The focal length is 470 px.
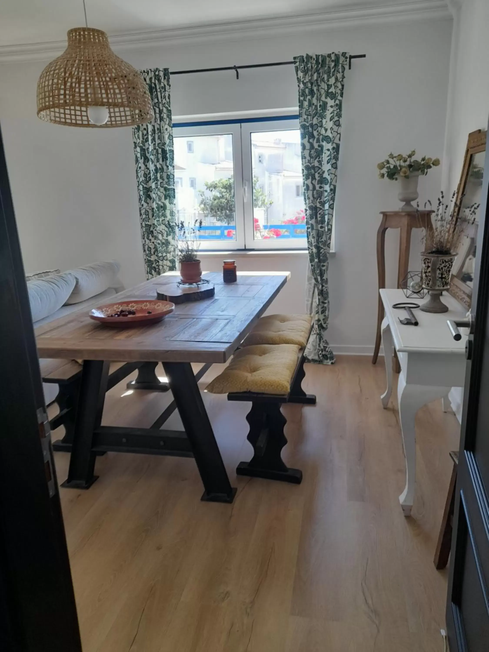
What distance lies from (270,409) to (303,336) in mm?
680

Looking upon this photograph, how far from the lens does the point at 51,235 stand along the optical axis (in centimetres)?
432

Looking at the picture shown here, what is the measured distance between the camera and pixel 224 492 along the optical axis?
206 centimetres

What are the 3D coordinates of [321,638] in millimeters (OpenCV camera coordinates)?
(232, 940, 1407)

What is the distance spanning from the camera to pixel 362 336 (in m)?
3.95

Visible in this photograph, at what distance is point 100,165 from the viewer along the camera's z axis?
407 cm

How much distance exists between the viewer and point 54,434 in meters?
2.75

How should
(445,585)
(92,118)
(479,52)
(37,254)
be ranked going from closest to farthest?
(445,585) < (92,118) < (479,52) < (37,254)

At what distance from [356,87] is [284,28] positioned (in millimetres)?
701

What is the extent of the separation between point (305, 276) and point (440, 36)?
1.96m

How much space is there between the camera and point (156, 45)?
12.3ft

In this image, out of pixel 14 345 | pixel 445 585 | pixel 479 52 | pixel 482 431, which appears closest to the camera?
pixel 14 345

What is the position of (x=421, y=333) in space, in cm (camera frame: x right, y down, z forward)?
(69, 3, 182)

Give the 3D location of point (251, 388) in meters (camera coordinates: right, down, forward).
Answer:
(0.03, 0.27, 2.05)

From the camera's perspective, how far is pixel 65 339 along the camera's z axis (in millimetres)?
1924

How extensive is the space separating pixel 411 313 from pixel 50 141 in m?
3.57

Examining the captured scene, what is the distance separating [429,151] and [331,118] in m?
0.78

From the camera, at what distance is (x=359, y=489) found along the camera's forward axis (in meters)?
2.11

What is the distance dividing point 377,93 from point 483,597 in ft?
11.4

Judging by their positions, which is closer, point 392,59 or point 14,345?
point 14,345

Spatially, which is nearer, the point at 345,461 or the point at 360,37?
the point at 345,461

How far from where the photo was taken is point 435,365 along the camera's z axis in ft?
5.61
